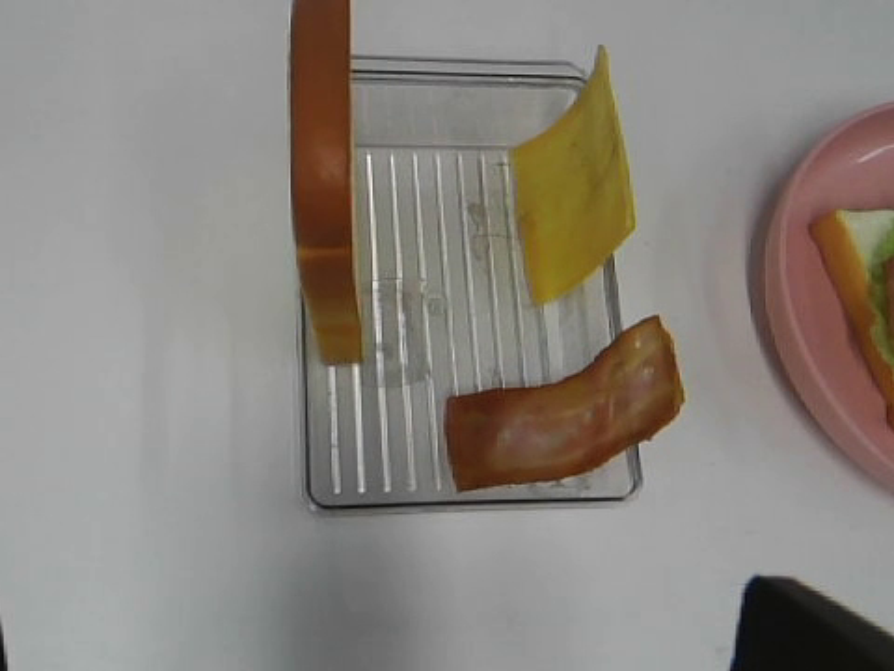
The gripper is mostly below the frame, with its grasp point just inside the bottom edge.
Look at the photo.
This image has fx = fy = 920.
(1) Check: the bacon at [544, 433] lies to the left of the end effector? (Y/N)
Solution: N
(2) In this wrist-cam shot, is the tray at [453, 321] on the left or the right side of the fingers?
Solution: Pretty sure it's right.
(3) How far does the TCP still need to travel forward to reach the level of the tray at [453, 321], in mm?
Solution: Something like 306 millimetres.
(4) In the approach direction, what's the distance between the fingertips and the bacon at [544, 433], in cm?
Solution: 27.2 centimetres ahead.
